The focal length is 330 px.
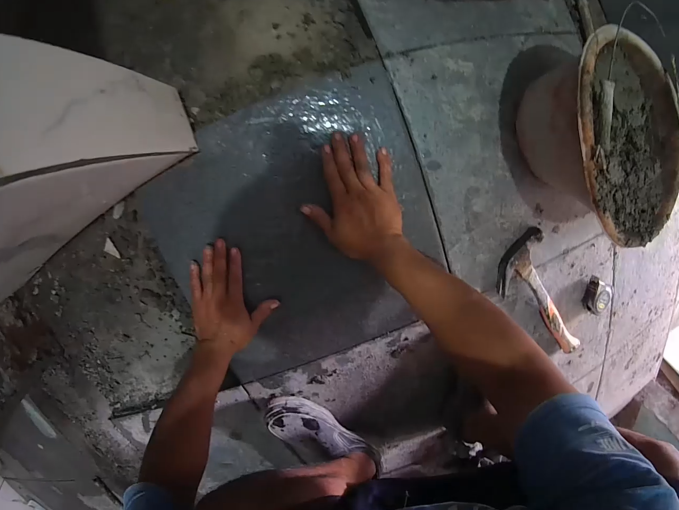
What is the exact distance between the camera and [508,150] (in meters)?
0.437

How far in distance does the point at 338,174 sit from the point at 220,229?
19.0 centimetres

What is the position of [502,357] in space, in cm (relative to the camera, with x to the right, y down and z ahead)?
(16.6, 10.4, 29.0)

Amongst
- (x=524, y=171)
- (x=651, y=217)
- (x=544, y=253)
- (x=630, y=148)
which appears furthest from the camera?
(x=544, y=253)

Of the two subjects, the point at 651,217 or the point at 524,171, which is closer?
the point at 651,217

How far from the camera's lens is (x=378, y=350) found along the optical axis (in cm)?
52.7

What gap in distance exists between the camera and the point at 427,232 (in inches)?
18.52

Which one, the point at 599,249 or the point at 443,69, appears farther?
the point at 599,249

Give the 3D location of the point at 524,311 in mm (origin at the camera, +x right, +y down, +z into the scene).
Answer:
(348, 105, 535)

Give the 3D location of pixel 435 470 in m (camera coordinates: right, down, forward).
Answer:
(0.239, 0.553, 0.674)

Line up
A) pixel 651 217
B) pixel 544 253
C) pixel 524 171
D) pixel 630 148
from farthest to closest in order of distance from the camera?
pixel 544 253, pixel 524 171, pixel 651 217, pixel 630 148

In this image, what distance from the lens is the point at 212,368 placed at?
42.4cm

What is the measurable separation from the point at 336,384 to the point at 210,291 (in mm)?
271

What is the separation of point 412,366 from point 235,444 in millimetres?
409

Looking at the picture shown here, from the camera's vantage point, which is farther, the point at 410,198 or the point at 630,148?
the point at 410,198

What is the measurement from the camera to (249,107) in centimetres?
39.6

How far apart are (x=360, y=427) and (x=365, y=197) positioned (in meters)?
0.450

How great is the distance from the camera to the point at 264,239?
1.483 feet

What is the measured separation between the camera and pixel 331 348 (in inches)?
20.41

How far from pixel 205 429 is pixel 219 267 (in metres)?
0.232

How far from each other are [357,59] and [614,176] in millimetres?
350

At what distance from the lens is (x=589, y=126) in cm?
23.8

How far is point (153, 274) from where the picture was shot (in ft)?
1.601
